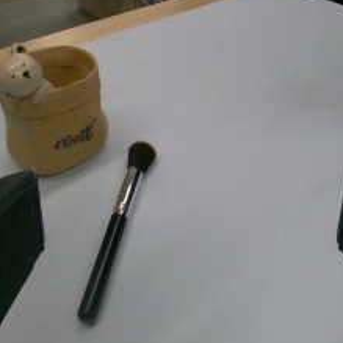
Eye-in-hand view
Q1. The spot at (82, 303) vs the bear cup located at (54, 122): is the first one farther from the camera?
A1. nope

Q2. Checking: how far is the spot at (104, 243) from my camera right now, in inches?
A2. 8.9

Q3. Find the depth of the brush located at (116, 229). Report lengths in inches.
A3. 9.2

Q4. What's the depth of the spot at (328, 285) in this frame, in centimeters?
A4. 22.3

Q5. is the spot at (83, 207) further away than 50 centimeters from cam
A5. nope

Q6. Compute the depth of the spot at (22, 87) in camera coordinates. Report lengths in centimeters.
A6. 21.0

